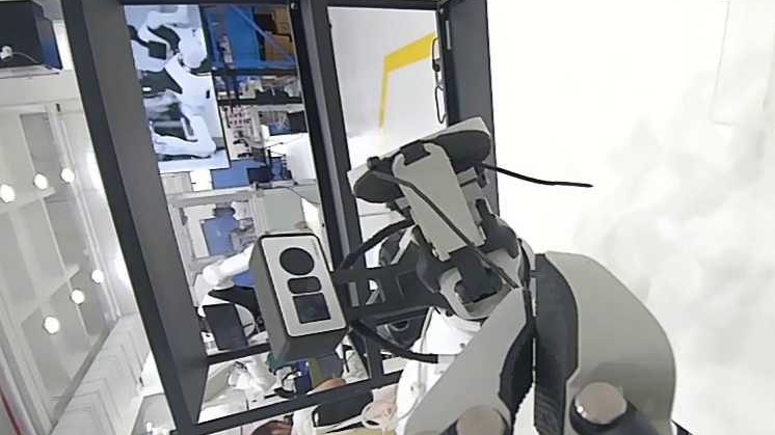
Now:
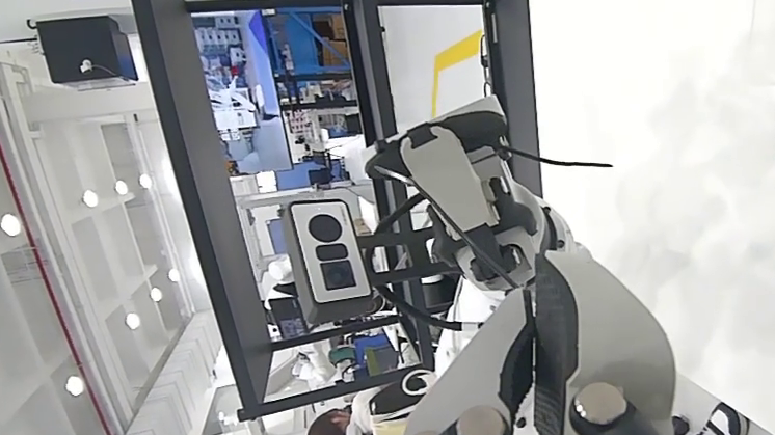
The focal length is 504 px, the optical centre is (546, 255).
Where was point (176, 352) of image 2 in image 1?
[98, 359]
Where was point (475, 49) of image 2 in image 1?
[426, 52]
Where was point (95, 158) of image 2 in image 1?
[12, 150]
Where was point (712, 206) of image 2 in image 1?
[673, 233]
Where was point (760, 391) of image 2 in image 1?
[718, 415]
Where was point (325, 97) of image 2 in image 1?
[266, 92]
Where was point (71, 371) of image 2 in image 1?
out of view
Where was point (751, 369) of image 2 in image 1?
[709, 393]
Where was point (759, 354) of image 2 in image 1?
[717, 379]
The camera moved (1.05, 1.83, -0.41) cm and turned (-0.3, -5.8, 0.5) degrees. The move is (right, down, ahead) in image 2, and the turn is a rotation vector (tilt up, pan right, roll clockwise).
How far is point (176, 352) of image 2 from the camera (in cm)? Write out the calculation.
Match in image 1: (98, 359)
Lens distortion: too large to triangulate
Depth ≈ 464.2 cm
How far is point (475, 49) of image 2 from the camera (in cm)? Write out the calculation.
Match in image 1: (426, 52)
Lens distortion: small
With the camera's turn undone = (426, 52) rotated by (0.3, 5.8, -0.5) degrees = (477, 54)
Shift in y = 54 - 49 = 5 px, too small to triangulate
Depth ≈ 236.0 cm
